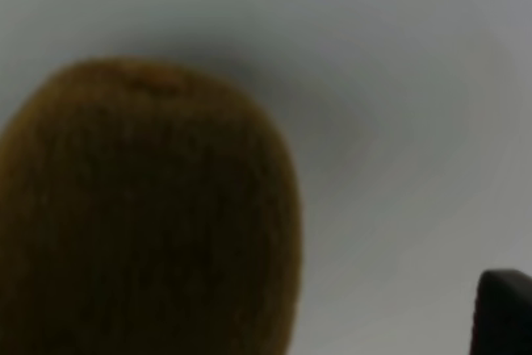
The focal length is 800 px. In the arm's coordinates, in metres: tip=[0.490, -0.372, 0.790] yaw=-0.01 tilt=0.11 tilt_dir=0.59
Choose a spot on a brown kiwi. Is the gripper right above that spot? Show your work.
Brown kiwi: pixel (133, 243)
Spot straight below the gripper: (164, 316)
Offset right in the image: about -0.005 m
Offset up in the image: about 0.011 m
Image right, in the arm's axes = (cos(yaw), sin(yaw)) = (cos(-0.01), sin(-0.01)) = (1.000, -0.010)
Image up, in the arm's axes = (-sin(yaw), cos(yaw)) = (0.010, 1.000)
Move = offset right * image right + offset up * image up = -0.005 * (1.000, -0.010) + 0.011 * (0.010, 1.000) = (-0.005, 0.011) m
New position = tip + move = (0.490, -0.372) + (-0.005, 0.011) = (0.485, -0.361) m
Distance to move = sqrt((-0.005)^2 + 0.011^2) = 0.012 m
Lined up (within 0.02 m)? 0.012 < 0.02, so yes
